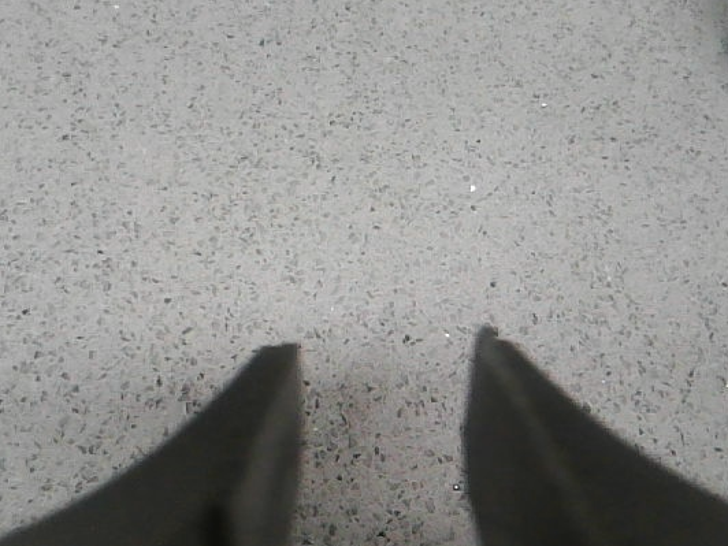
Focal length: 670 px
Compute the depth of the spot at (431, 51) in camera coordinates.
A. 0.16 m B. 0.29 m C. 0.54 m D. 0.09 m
B. 0.29 m
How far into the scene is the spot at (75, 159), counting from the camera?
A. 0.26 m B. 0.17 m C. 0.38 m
A. 0.26 m
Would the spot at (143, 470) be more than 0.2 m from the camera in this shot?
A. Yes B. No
B. No
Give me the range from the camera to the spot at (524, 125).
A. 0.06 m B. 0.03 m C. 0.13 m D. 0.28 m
D. 0.28 m
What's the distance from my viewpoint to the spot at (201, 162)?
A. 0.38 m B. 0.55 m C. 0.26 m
C. 0.26 m
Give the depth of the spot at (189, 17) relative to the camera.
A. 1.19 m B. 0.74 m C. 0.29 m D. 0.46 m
C. 0.29 m
